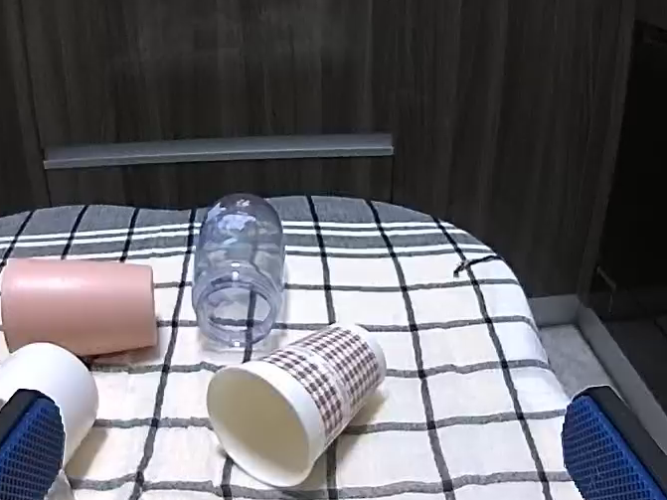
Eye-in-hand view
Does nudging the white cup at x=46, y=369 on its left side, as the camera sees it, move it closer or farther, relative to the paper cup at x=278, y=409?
closer
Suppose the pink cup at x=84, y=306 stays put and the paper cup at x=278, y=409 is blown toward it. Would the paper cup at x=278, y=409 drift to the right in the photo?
no
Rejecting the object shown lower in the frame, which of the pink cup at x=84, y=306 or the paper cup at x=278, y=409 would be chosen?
the pink cup
